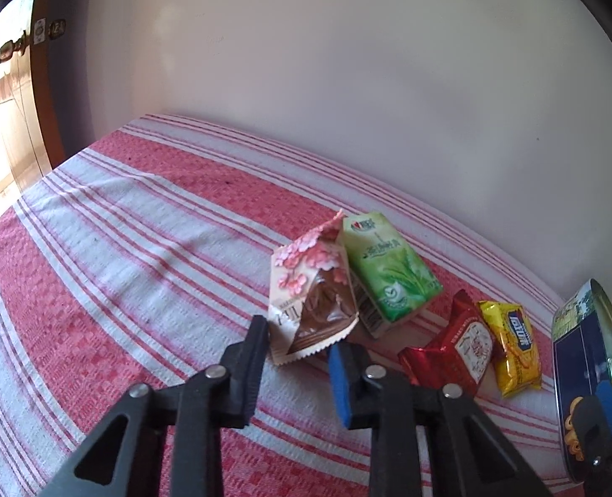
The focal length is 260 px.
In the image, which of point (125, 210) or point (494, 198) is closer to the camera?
point (125, 210)

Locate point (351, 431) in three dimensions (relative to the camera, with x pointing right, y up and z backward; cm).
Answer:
(2.3, -8.7, -9.8)

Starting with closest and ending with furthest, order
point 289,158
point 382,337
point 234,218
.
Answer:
point 382,337
point 234,218
point 289,158

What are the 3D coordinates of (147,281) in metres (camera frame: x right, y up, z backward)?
(-0.091, -0.018, -0.126)

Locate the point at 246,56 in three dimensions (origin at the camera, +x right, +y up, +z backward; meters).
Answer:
(-0.065, 0.221, -0.228)

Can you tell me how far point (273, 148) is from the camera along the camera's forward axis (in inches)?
10.20

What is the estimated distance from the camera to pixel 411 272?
13.9 cm

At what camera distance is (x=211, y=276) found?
0.460 feet

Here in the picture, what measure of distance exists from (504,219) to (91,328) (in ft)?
1.255

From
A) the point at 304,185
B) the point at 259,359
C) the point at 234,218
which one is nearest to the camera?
the point at 259,359

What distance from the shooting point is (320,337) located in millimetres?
102

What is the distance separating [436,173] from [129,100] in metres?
0.486

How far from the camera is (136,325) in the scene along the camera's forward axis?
0.108 m

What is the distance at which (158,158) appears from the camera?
0.694ft

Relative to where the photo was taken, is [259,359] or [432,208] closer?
[259,359]

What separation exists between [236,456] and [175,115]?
0.373 meters

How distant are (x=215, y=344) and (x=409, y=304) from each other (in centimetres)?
10.1

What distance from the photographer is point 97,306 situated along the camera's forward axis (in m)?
0.107

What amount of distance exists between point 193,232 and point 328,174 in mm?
144

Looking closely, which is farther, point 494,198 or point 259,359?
point 494,198

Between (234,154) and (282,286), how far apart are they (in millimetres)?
173

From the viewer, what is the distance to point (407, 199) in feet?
0.827

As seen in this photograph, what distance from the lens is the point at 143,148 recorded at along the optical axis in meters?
0.220
